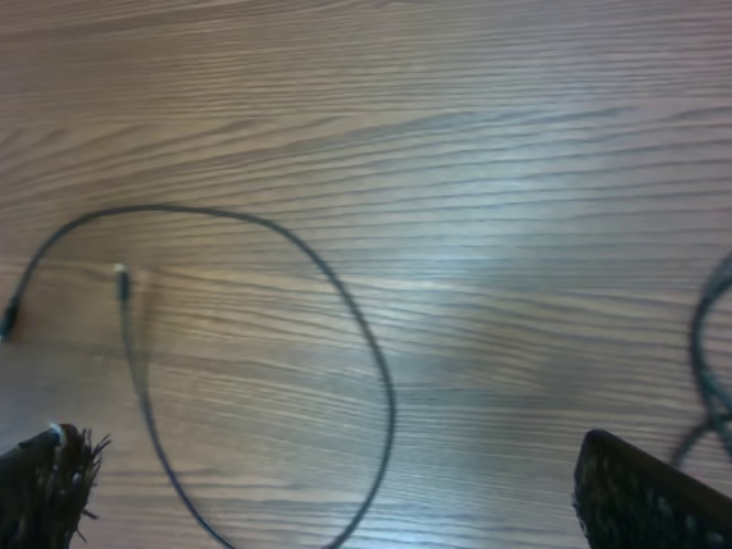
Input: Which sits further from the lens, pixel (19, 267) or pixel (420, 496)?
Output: pixel (19, 267)
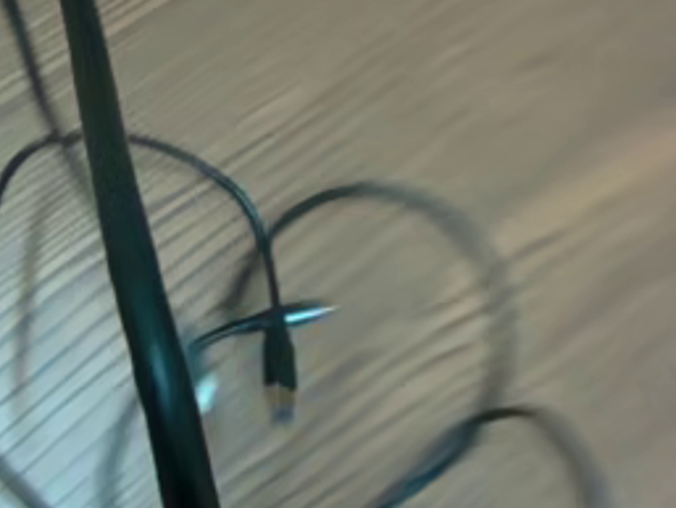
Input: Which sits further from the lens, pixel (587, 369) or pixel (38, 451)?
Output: pixel (587, 369)
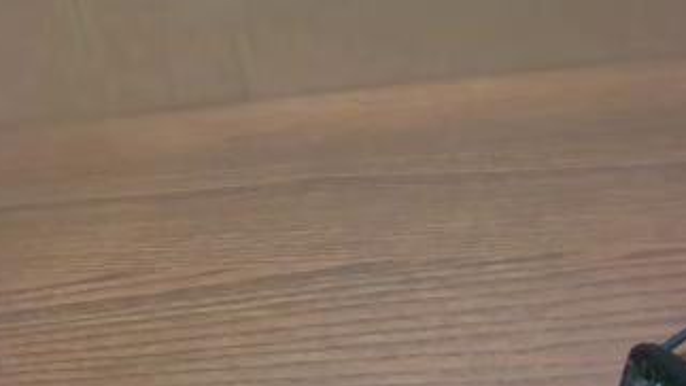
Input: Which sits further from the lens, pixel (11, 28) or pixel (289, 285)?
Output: pixel (11, 28)
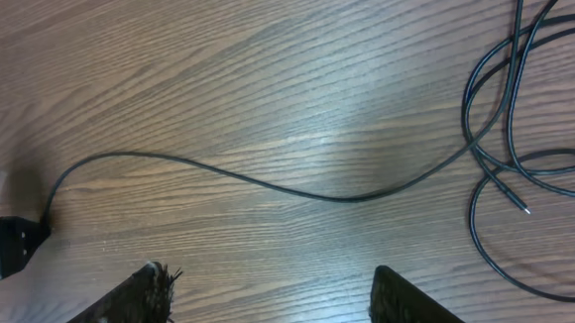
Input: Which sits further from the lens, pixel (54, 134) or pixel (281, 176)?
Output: pixel (54, 134)
